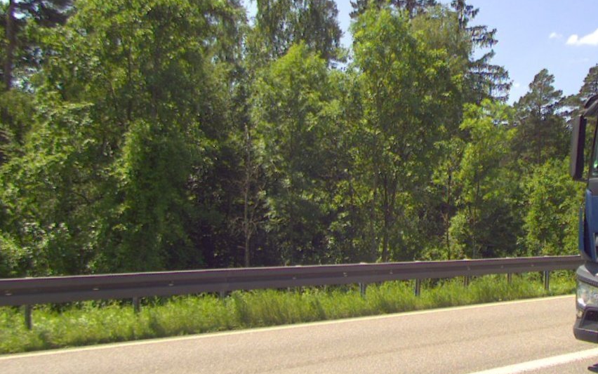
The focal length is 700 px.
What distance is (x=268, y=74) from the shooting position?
26.3m

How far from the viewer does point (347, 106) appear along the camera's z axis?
77.7ft

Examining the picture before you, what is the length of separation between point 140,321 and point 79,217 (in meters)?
17.5

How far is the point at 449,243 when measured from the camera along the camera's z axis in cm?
2847

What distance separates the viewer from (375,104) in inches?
943

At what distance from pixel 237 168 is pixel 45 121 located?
10.6m

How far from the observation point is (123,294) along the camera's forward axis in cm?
905

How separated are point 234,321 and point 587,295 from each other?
16.2ft

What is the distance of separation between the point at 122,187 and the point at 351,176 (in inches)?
399

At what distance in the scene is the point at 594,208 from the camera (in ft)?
22.3

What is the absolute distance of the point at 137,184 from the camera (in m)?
19.5

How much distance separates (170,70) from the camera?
20.1 m

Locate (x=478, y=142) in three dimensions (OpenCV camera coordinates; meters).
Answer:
(8.84, -2.13, 33.78)

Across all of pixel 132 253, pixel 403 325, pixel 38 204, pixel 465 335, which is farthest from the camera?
pixel 38 204

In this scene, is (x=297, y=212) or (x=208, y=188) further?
(x=208, y=188)

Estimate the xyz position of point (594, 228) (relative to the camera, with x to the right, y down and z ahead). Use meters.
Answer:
(2.97, 0.39, 6.77)

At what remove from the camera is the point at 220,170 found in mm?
30619

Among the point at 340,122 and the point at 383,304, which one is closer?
the point at 383,304

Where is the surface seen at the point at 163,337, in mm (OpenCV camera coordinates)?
(-1686, 1810, 8829)

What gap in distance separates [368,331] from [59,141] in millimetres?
16102

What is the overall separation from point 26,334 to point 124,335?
1107mm

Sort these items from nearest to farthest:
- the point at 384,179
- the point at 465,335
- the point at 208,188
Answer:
the point at 465,335 → the point at 384,179 → the point at 208,188

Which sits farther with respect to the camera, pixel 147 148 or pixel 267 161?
pixel 267 161
